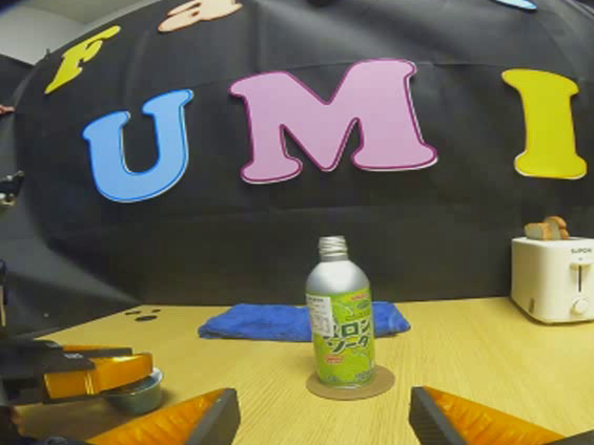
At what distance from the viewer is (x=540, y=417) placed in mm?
181

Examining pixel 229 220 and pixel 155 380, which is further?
pixel 229 220

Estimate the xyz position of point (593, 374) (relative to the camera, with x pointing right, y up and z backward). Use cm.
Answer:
(32.4, -17.1, -21.4)

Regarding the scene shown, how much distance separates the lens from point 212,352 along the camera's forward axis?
469mm

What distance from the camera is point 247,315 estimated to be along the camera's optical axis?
609 mm

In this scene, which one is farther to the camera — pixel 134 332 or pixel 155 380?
pixel 134 332

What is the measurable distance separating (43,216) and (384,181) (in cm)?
91.8

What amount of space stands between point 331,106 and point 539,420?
64.1cm

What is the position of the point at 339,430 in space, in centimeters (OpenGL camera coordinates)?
(3.4, -20.3, -23.3)

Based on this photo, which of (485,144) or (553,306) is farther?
(485,144)

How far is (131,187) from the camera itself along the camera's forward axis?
2.260 ft

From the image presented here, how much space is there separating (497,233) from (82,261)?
1.005m

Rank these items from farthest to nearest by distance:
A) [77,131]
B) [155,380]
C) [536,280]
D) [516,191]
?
[77,131] > [516,191] > [536,280] > [155,380]

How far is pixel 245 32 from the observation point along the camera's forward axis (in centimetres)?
64.4

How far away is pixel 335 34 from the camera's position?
0.608 meters

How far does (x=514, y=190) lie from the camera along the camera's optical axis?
54.8 centimetres

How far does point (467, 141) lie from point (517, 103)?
16.0 centimetres

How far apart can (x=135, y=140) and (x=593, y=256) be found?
0.913 m

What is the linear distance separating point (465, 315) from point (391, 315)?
0.453 feet

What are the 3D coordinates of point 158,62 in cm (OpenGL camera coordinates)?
(-33.4, 45.0, -66.3)

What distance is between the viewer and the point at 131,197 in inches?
27.26

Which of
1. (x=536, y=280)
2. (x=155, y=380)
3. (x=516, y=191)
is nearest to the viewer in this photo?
(x=155, y=380)

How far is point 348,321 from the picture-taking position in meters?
0.307
